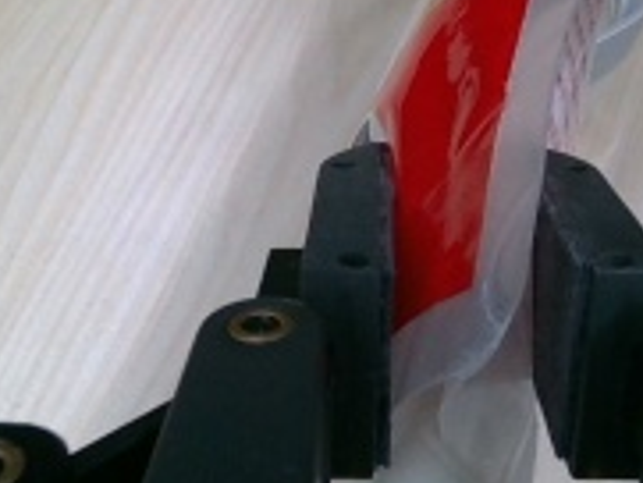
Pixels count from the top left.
- Estimate the distance from the camera to the point at (140, 218). No need to be exact. Reply in plain English.
- The camera is separated from the point at (140, 218) by 35cm.
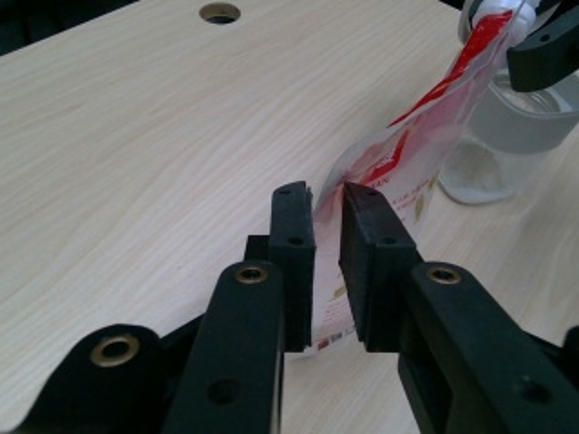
- Estimate the distance from the camera to the frosted open jar located at (512, 136). No need to be exact. Reply in plain English.
- The camera is separated from the frosted open jar located at (512, 136) by 27cm.
